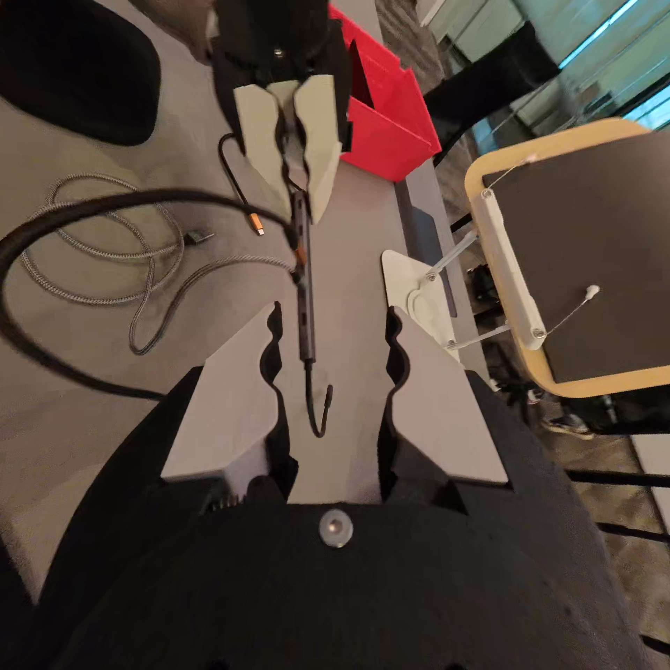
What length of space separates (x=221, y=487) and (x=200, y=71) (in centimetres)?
54.9

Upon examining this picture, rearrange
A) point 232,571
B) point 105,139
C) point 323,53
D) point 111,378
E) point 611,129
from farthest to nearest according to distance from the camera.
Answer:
point 611,129 → point 105,139 → point 111,378 → point 323,53 → point 232,571

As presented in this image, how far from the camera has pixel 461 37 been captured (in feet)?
12.847

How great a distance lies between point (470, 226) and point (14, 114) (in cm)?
291.7

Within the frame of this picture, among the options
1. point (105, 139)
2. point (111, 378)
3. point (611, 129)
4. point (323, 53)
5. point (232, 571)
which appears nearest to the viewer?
point (232, 571)

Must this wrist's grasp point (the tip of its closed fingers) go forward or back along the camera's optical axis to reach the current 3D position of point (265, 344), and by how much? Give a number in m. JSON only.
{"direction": "back", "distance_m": 0.051}

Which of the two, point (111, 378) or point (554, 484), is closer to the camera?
point (554, 484)

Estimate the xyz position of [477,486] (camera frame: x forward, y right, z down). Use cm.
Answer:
(6.0, 3.1, 3.3)

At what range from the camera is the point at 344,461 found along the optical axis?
0.328m

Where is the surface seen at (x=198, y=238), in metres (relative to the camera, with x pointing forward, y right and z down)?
(0.308, -0.150, -0.106)

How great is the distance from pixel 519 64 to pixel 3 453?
1525 millimetres

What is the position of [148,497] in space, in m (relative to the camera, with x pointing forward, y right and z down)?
(0.057, -0.038, 0.033)

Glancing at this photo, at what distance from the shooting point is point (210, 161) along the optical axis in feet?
1.167

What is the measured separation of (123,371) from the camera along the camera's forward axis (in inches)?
9.41

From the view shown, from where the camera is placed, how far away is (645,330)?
312 millimetres

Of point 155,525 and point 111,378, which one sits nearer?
point 155,525

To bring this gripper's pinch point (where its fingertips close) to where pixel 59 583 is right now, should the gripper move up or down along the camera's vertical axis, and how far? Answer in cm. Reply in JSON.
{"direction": "down", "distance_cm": 5.6}

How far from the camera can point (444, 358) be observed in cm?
9.7

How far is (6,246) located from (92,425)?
0.538 ft

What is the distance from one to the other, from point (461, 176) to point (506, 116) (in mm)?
3153

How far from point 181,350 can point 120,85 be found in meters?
0.297

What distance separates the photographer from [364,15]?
95.3cm

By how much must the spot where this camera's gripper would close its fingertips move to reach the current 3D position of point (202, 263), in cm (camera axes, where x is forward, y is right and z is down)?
(15.6, -14.6, -6.4)

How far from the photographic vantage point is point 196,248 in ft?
1.018

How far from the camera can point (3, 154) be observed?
23.9cm

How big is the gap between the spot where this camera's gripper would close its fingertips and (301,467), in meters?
0.216

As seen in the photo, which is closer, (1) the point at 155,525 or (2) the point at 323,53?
(1) the point at 155,525
